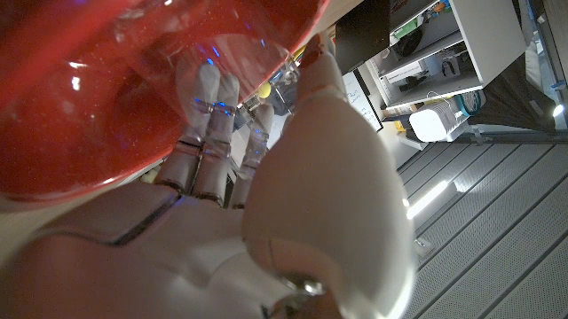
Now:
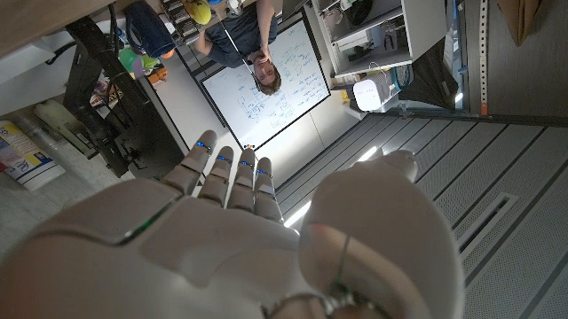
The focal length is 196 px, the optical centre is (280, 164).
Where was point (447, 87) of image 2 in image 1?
[539, 106]
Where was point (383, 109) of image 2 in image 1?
[450, 138]
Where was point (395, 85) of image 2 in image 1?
[462, 112]
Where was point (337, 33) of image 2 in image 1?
[385, 66]
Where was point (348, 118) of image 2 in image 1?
[405, 148]
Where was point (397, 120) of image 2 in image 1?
[469, 147]
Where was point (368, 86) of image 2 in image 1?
[428, 116]
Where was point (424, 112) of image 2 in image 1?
[508, 136]
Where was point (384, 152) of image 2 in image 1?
[458, 187]
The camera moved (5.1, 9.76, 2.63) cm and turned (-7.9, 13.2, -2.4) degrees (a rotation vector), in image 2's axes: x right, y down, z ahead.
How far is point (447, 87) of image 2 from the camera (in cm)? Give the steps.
Same point in image 1: (539, 106)
Lens distortion: small, but non-square pixels can throw off triangulation
Depth ≈ 187.0 cm
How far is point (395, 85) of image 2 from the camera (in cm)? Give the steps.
Same point in image 1: (462, 112)
Lens distortion: small, but non-square pixels can throw off triangulation
Depth ≈ 193.6 cm
